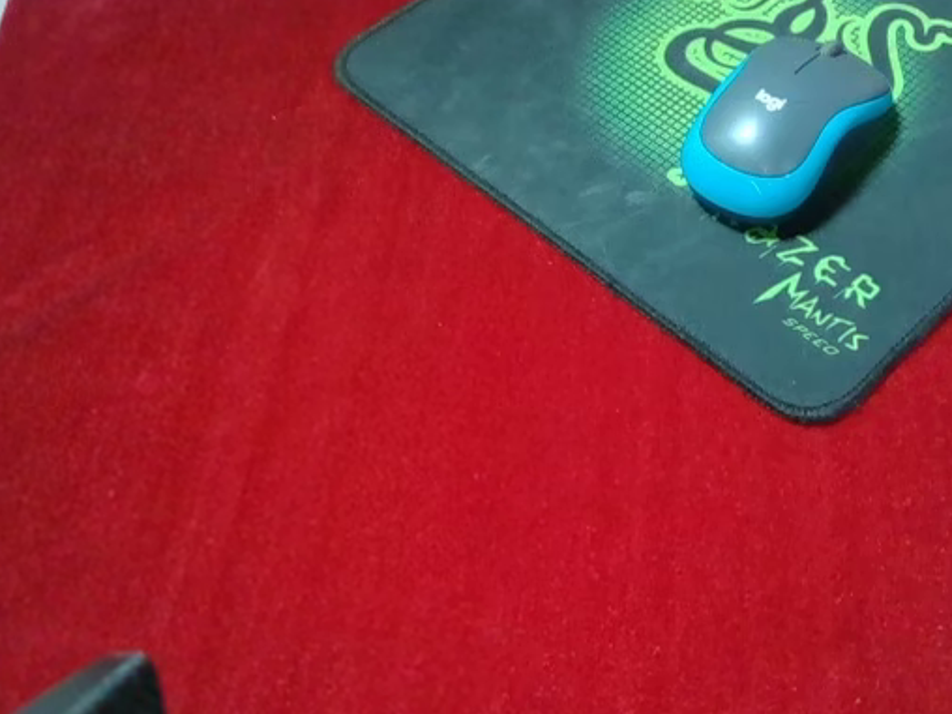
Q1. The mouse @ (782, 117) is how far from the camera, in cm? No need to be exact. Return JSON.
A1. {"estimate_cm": 42}

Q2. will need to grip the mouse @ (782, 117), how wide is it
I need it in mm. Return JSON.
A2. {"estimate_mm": 52}

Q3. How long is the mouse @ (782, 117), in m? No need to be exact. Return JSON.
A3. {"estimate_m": 0.08}

